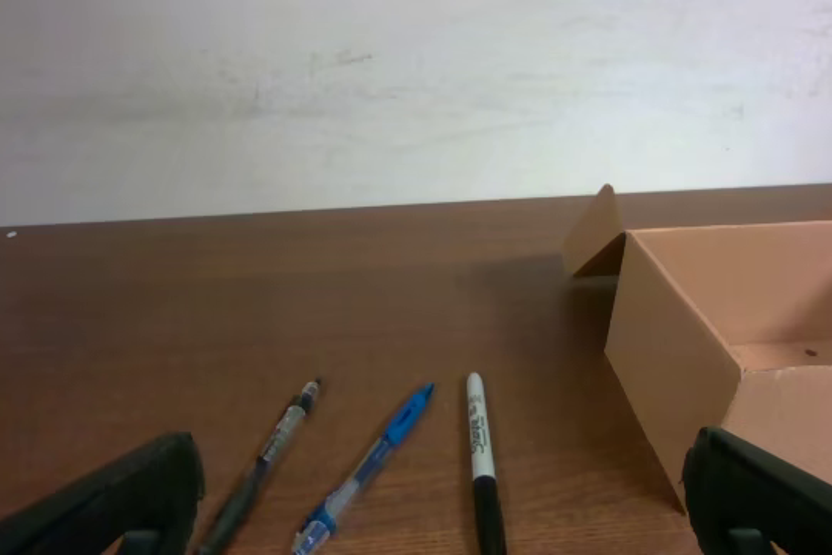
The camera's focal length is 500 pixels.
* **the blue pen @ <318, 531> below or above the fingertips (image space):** Below
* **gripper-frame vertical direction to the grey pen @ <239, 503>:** Down
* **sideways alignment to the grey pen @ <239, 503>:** Left: 11.1 centimetres
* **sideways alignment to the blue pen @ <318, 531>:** Left: 6.5 centimetres
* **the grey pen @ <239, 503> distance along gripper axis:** 11.2 centimetres
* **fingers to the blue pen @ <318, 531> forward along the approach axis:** 9.6 centimetres
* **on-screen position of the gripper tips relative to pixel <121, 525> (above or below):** Above
